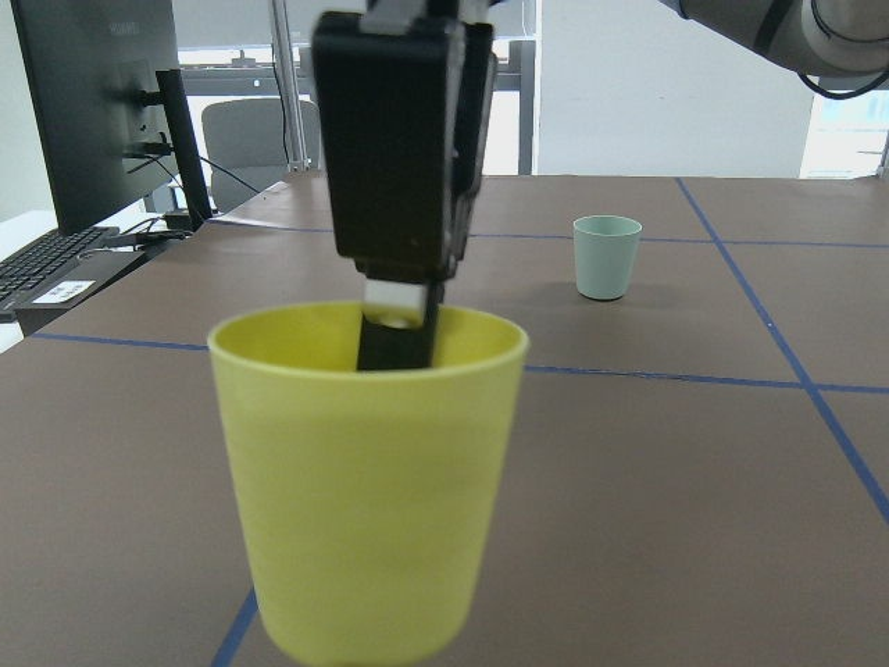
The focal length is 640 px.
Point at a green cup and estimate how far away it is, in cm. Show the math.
Location: (606, 239)
Edge pixels: (575, 257), (634, 257)
Size in the image = 634 - 575 = 59 px
Physical size ~ 6.5 cm
Distance = focal length * physical size / size in the image = 640 * 6.5 / 59 = 70.5 cm
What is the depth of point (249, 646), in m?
0.355
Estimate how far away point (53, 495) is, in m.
0.471
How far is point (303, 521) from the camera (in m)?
0.161
